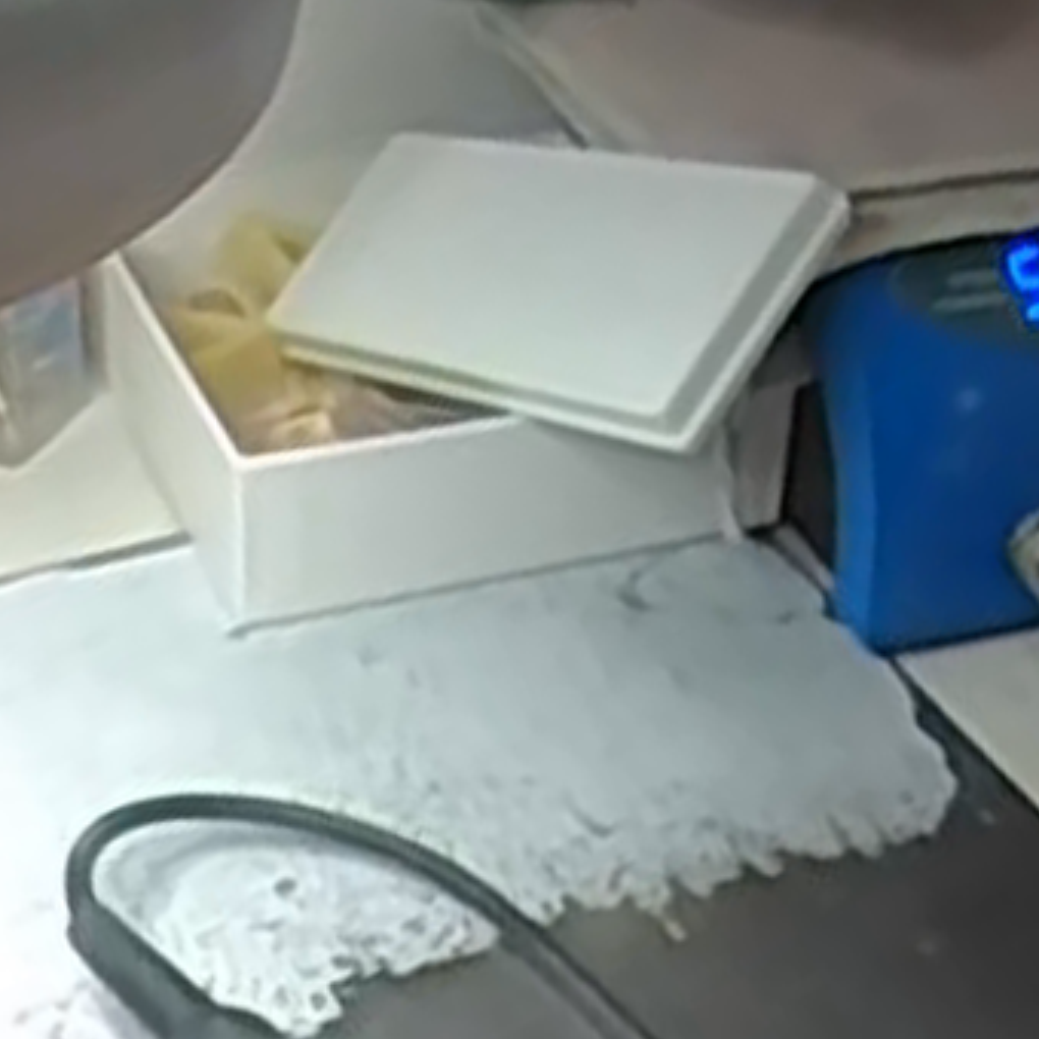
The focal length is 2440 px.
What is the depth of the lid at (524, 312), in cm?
50.8
